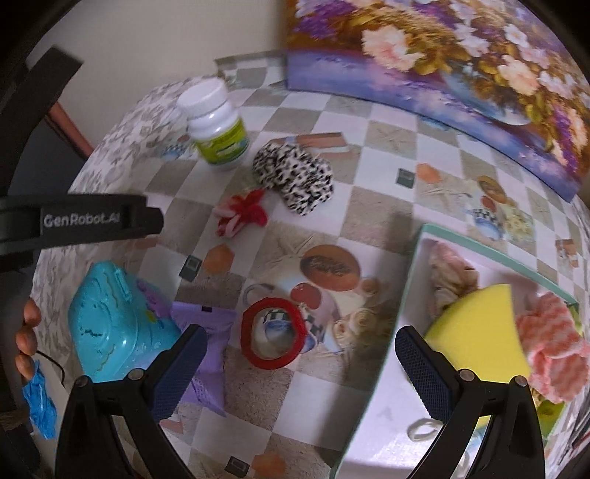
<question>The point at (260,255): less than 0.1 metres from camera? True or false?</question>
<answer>False.</answer>
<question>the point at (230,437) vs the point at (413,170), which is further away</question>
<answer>point at (413,170)</answer>
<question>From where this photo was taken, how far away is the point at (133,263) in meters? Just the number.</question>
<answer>0.22</answer>
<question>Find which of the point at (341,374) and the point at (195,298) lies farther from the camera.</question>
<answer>point at (195,298)</answer>
